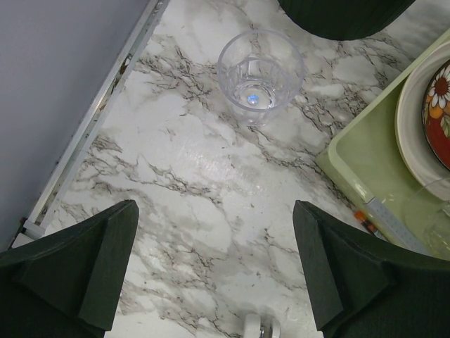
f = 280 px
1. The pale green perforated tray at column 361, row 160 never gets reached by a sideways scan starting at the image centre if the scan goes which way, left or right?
left
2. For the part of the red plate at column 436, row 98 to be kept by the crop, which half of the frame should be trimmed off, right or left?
left
